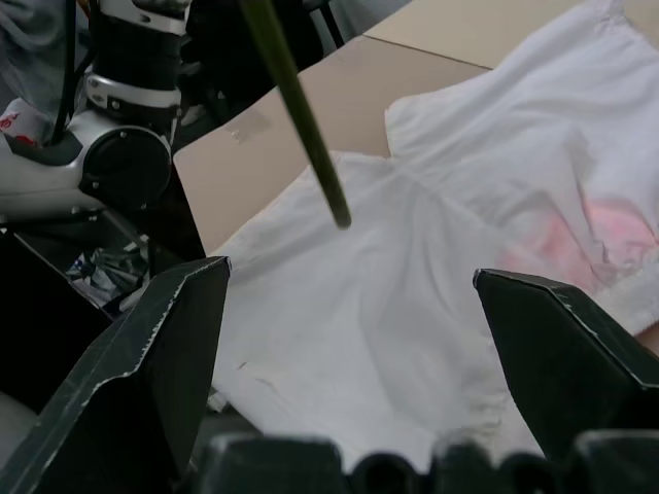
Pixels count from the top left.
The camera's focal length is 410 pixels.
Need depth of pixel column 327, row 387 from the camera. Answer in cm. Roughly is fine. 27 centimeters
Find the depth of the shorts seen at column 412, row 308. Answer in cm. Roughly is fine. 28 centimeters
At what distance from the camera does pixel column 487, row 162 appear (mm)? 326 millimeters
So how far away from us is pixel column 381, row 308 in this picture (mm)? 296 millimeters
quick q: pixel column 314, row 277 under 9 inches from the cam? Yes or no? No
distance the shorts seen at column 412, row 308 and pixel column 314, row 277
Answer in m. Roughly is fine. 0.10 meters
